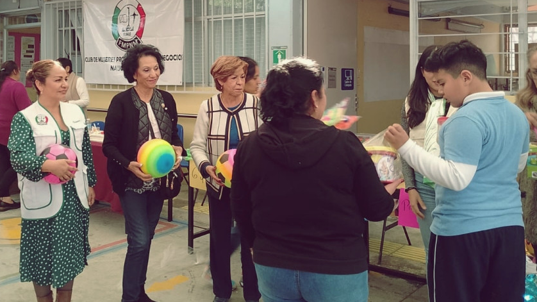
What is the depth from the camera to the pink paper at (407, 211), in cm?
359.2
